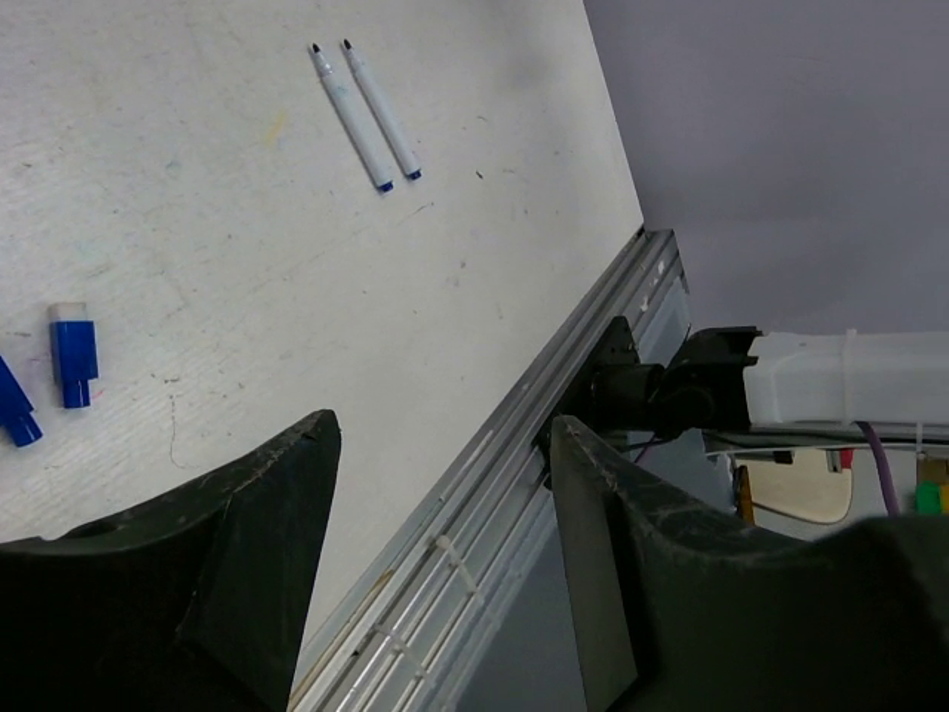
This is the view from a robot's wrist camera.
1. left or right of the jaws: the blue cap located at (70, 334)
From what I can see, left.
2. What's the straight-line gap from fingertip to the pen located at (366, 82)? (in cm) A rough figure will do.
27 cm.
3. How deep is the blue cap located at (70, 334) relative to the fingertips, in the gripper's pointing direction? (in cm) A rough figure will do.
About 6 cm.
